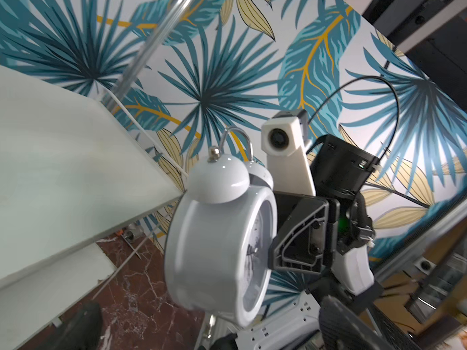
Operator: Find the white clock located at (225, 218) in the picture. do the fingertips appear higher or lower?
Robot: Lower
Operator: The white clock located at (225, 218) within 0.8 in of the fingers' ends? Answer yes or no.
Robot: No
